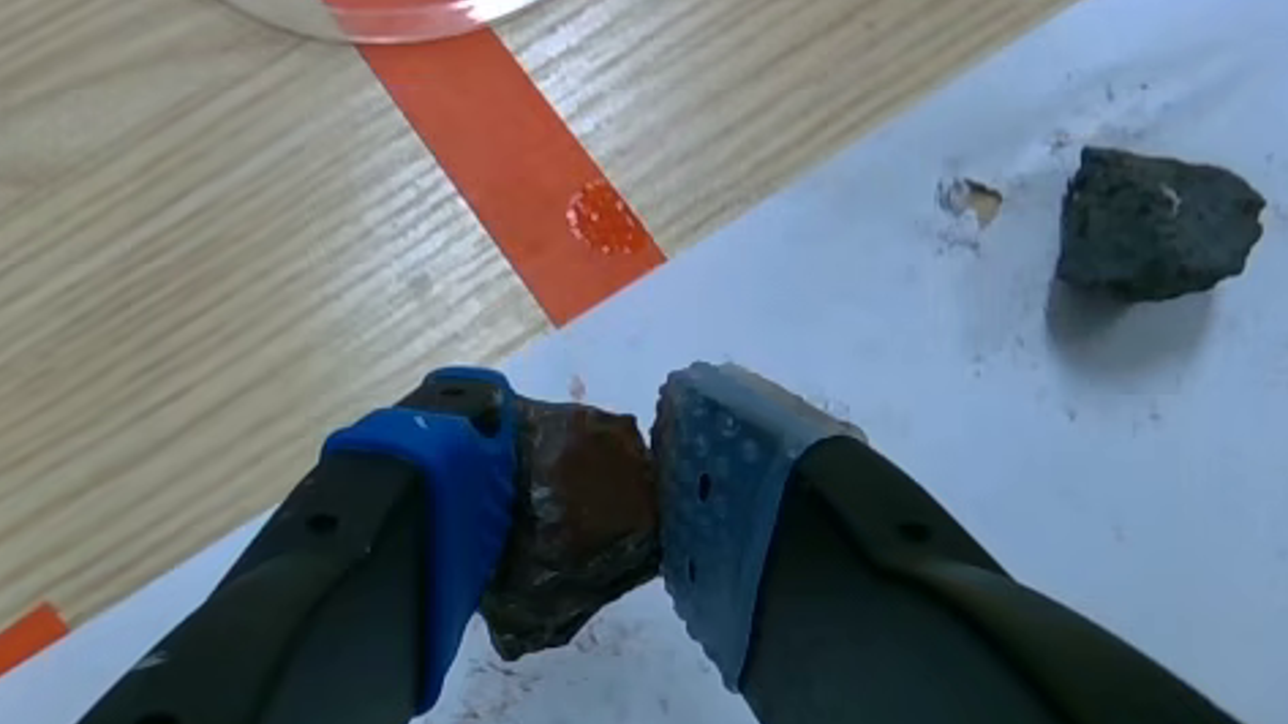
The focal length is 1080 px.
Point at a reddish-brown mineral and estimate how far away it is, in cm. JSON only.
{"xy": [578, 529], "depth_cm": 13.8}
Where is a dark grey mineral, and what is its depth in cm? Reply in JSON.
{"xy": [1158, 219], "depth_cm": 13.9}
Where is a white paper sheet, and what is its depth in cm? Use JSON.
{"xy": [1139, 532], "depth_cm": 14.6}
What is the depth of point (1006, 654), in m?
0.08
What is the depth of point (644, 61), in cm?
16.9
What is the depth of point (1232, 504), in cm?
14.7
